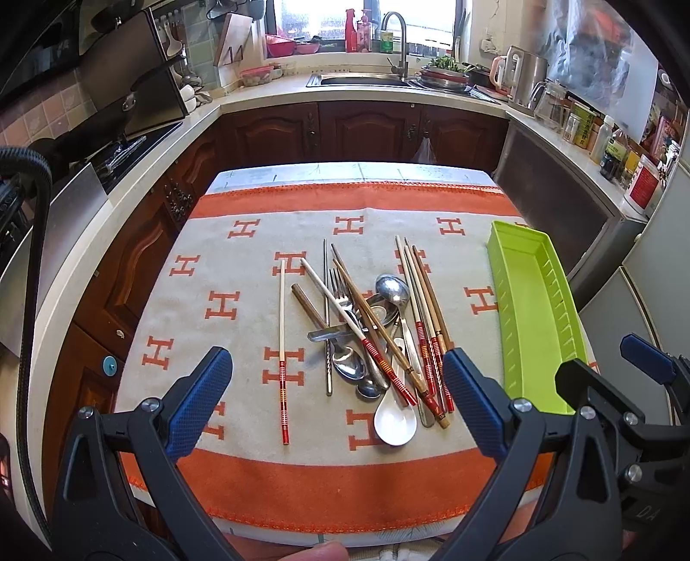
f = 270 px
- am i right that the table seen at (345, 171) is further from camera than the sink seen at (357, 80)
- No.
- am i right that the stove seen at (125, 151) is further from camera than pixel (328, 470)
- Yes.
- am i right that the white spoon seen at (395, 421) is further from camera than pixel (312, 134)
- No.
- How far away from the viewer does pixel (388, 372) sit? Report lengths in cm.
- 25.0 cm.
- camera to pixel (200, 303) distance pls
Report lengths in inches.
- 12.8 in.
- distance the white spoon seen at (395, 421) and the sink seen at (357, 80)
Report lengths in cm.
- 121.0 cm.
